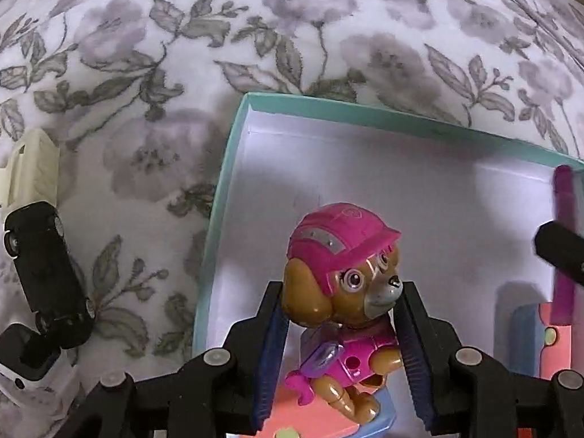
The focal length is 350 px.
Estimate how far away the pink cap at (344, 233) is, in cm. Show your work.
Real size ≈ 2.4 cm
Edges: (310, 268), (368, 210)
Apparent size = √((368 − 310)² + (268 − 210)²) = 82 px
Distance from the camera = focal length × real size / apparent size = 350 × 2.4 / 82 = 10.2 cm
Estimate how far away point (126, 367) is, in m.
0.138
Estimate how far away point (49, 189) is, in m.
0.147
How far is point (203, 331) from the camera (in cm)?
13.2
